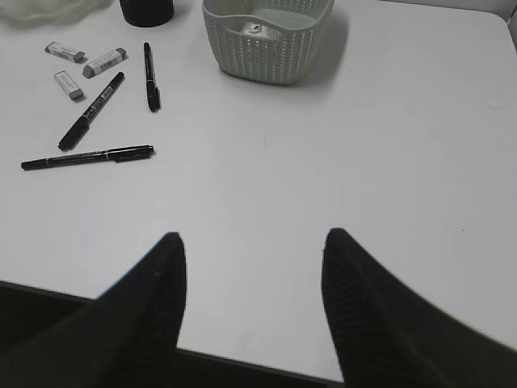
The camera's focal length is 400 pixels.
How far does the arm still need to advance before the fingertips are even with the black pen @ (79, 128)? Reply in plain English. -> The remaining forward travel before the fingers are even with the black pen @ (79, 128) is 13.6 inches.
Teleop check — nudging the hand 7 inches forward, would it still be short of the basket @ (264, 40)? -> Yes
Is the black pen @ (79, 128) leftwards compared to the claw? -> Yes
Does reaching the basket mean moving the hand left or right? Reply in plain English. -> From the hand's current position, the basket is to the right.
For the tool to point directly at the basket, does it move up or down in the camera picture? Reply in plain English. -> In the wrist camera image, pointing straight at the basket requires the gripper to move up.
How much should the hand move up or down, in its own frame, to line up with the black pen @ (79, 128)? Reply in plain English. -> The up/down offset of the black pen @ (79, 128) from the tool axis, in the end effector's frame, is 2.5 inches down.
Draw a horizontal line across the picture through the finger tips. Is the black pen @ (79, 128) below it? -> No.
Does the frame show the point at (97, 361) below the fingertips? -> Yes.
